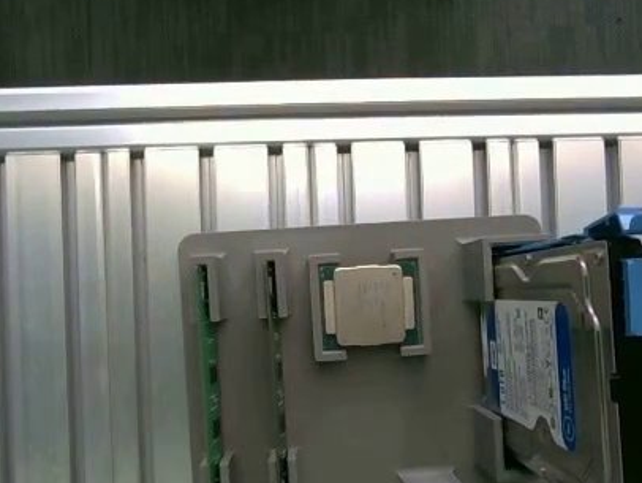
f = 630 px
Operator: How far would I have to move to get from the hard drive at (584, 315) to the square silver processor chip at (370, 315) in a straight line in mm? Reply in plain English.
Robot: About 134 mm apart.
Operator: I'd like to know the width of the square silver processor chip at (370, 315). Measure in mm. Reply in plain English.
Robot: Probably around 39 mm.
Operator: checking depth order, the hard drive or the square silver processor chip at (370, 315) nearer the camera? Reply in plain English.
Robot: Pretty sure it's the hard drive.
